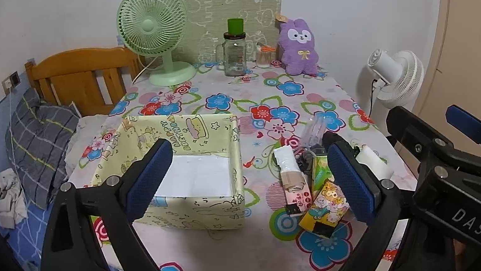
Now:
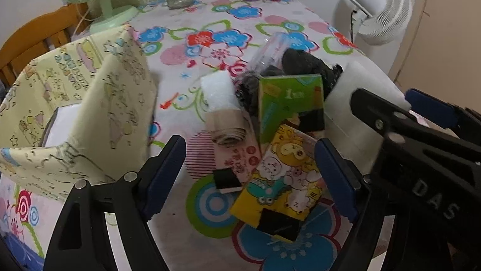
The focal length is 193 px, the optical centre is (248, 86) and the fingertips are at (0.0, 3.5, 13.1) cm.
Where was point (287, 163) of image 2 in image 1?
[329, 200]
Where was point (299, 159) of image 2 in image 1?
[334, 198]
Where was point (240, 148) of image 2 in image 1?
[300, 193]
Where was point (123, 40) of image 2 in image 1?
[237, 128]
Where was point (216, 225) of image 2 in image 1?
[287, 234]
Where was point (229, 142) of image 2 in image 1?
[295, 190]
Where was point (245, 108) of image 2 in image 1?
[302, 170]
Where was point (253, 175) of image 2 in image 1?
[311, 205]
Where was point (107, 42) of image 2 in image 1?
[214, 123]
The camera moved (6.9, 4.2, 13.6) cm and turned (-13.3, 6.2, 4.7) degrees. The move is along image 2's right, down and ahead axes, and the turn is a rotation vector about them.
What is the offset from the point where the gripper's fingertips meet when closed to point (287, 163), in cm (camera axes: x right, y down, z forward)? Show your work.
In image 1: (329, 200)
Lens distortion: too large to triangulate
Depth by eye ≈ 12.0 cm
Right of the camera ≈ 2.6 cm
Down from the camera ≈ 5.2 cm
From the fingertips = (right, down, depth) − fingertips = (2.6, 5.2, 12.0) − (0.0, 3.5, 13.1) = (2.6, 1.7, -1.1) cm
Between the fingers? maybe
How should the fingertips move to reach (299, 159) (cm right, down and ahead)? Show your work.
In image 1: (334, 198)
Lens distortion: too large to triangulate
Depth by eye ≈ 11.9 cm
Right of the camera ≈ 3.4 cm
Down from the camera ≈ 4.9 cm
From the fingertips = (right, down, depth) − fingertips = (3.4, 4.9, 11.9) − (0.0, 3.5, 13.1) = (3.4, 1.4, -1.2) cm
Between the fingers? maybe
